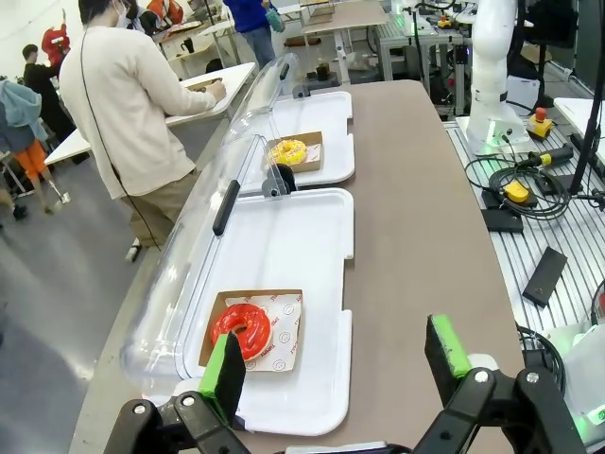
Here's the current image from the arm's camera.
> Taking depth into account, what's the distance between the spot at (543,230) and the spot at (33,408)? Reply in plain English.
distance from the spot at (543,230) to the spot at (33,408) is roughly 2.464m
> Determine whether the spot at (586,352) is positioned farther from the camera than the spot at (33,408). Return a boolean.
False
> Need depth of the spot at (371,374) from the camera. Reply in plain English.
From where the picture was taken, the spot at (371,374) is about 0.428m away.
> In this picture, how far from the camera is the spot at (80,239)? Reply in plain English.
The camera sees the spot at (80,239) at a depth of 2.359m.
> So how far away from us is the spot at (146,259) in this picture? Reply in plain English.
Relative to the camera, the spot at (146,259) sits at a depth of 2.022m.
> Please determine how far apart the spot at (586,352) and the spot at (80,239) are. Reply in plain English.
The 3D distance between the spot at (586,352) and the spot at (80,239) comes to 2.981m.
> The spot at (543,230) is how far from the camera? Reply in plain English.
The scene depth at the spot at (543,230) is 0.685m.
